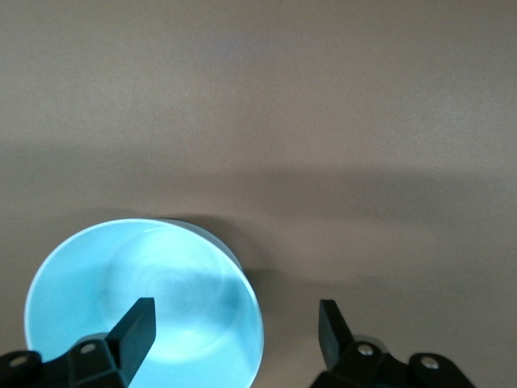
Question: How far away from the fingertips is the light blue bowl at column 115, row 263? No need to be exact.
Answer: approx 0.08m

